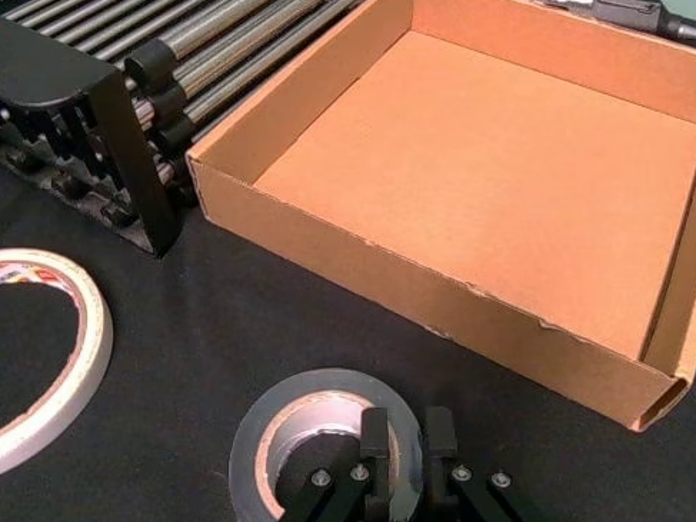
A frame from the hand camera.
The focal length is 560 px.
I'm wondering how far pixel (315, 273) is from the silver tape @ (309, 452). -> 3.1 inches or so.
camera to the silver tape @ (309, 452) distance pls -> Roughly 7.4 inches from the viewpoint.
From this vantage point, how far off is pixel (315, 273)? -> 9.5 inches.
Give the depth of pixel (529, 345) relative to the camera. -> Close to 7.6 inches.
